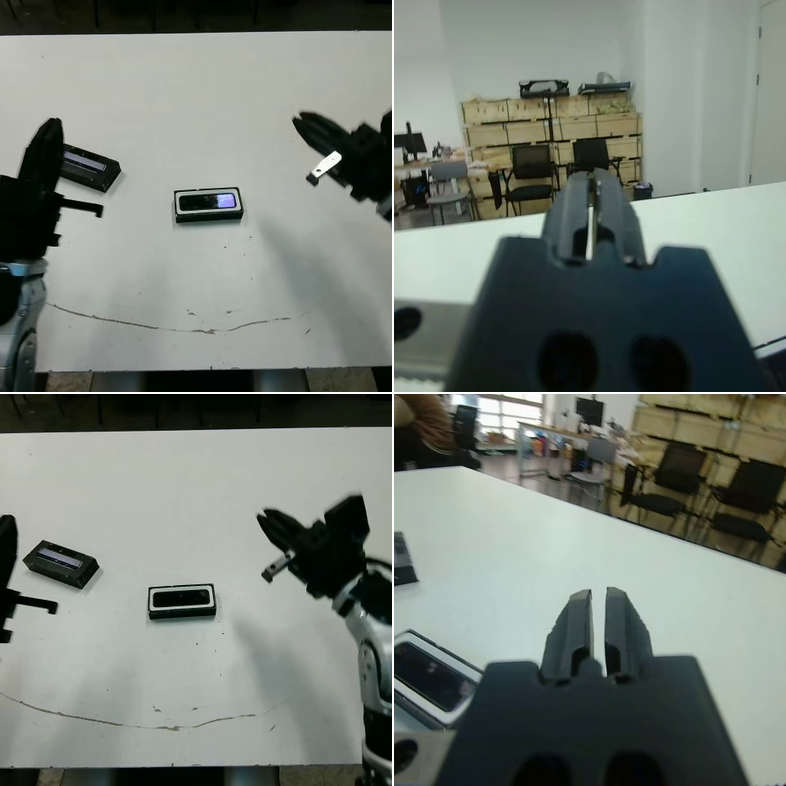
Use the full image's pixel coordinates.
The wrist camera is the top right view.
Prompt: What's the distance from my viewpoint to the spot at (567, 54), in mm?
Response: 3144 mm

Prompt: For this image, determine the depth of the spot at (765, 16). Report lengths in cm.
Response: 252.9 cm

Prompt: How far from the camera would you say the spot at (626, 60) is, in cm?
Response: 313.0 cm

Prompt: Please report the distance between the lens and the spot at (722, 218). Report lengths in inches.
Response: 22.7 in

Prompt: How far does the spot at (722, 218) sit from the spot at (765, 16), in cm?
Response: 318.2 cm

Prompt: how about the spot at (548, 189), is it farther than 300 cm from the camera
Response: no

